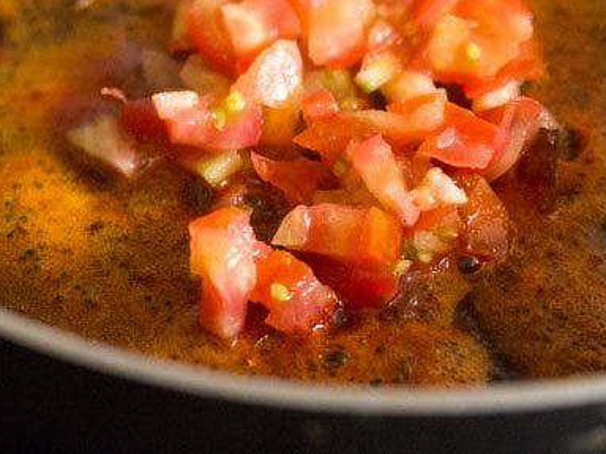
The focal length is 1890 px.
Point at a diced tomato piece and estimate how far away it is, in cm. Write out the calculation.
Position in the image: (376, 122)
Edges: (295, 142), (444, 109)
Size in pixels = sqrt((444 - 295)^2 + (142 - 109)^2) = 153 px
Physical size ≈ 2.7 cm
Distance = focal length * physical size / size in pixels = 1890 * 2.7 / 153 = 33.4 cm
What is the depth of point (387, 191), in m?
0.32
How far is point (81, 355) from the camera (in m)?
0.26
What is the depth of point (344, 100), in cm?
35.1
